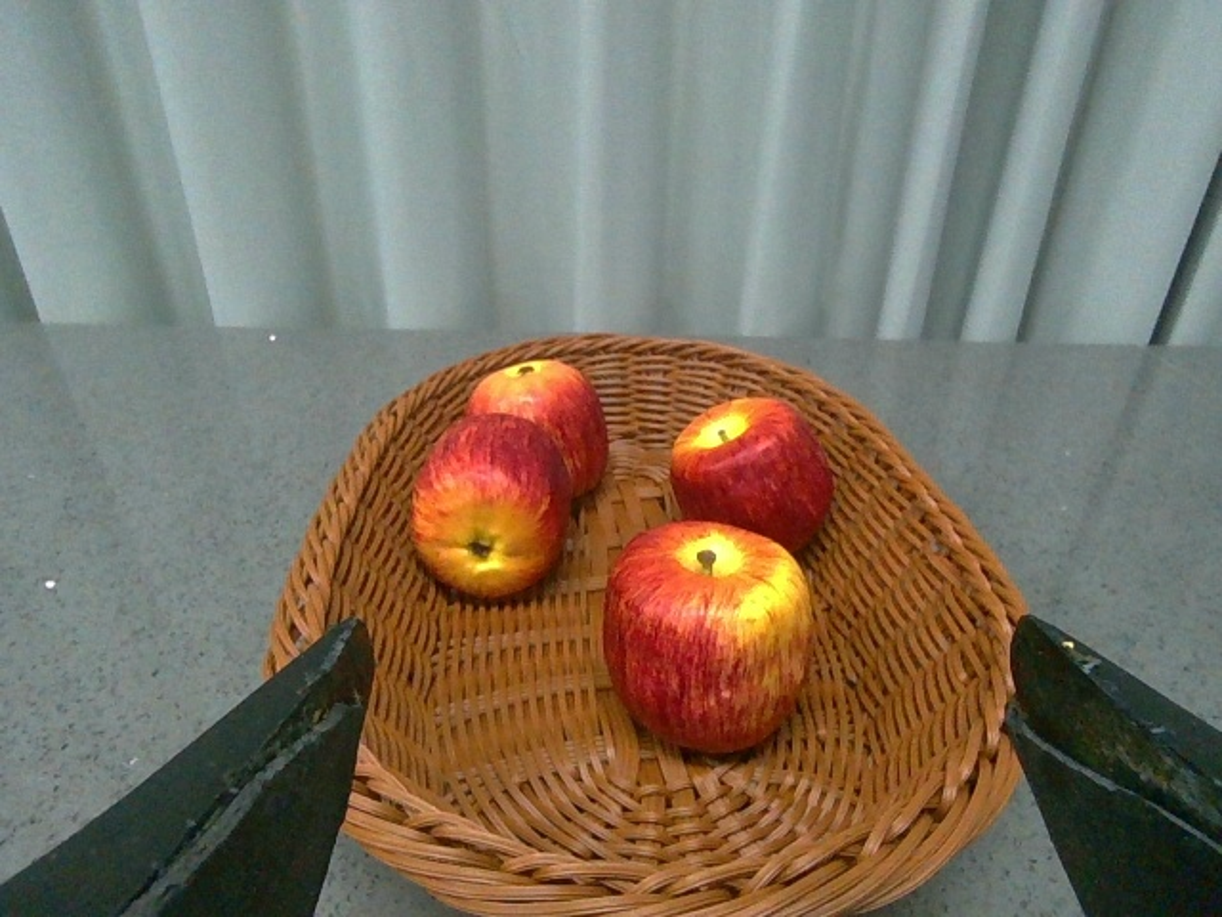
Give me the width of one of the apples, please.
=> about 6.5 centimeters
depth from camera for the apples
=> about 22.7 centimeters
